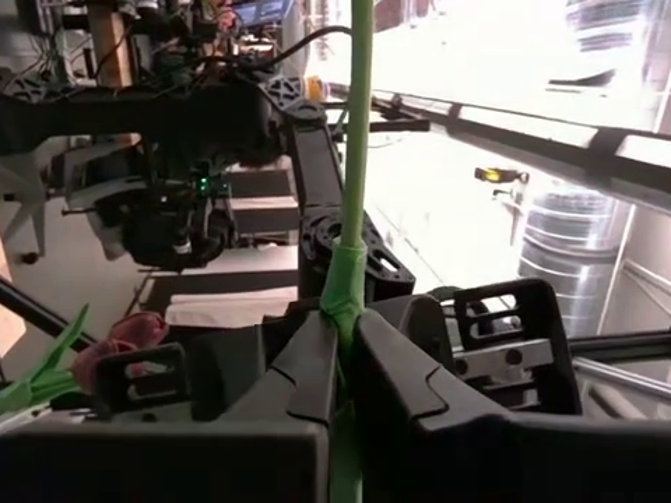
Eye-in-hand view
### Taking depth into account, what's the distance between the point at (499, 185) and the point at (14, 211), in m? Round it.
3.20

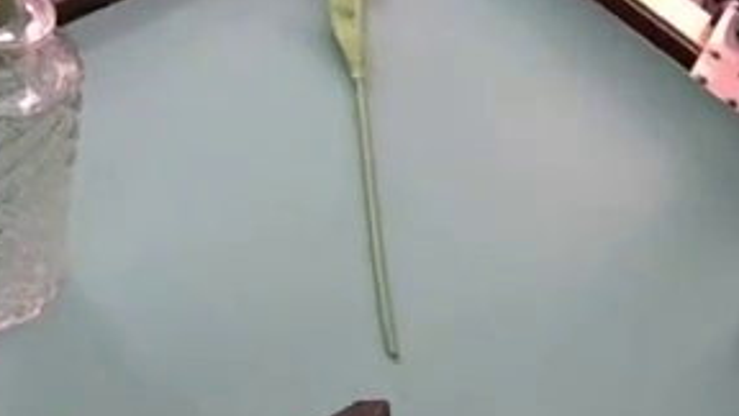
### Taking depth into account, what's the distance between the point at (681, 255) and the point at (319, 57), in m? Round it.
0.25

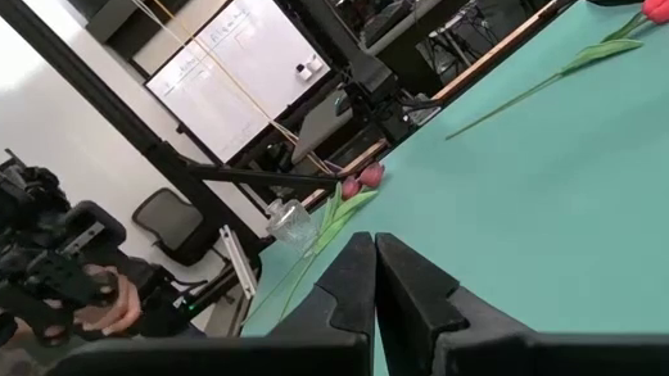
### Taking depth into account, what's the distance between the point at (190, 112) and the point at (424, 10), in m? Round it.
2.91

